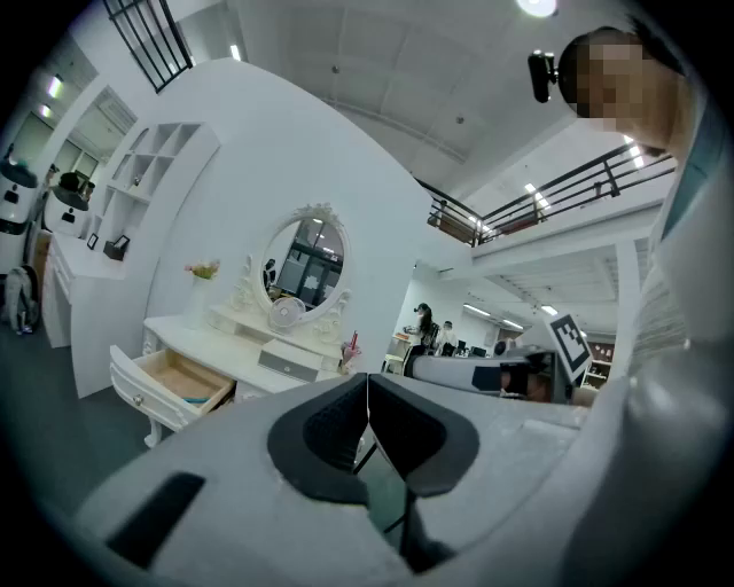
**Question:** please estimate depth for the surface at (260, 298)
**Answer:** Maybe 87.5 cm.

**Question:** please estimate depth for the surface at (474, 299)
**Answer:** Maybe 449.9 cm.

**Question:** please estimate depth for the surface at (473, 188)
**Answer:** Maybe 351.4 cm.

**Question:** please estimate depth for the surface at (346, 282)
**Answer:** Maybe 99.4 cm.

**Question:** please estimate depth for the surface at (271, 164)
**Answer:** Maybe 92.1 cm.

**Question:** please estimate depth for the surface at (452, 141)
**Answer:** Maybe 341.8 cm.

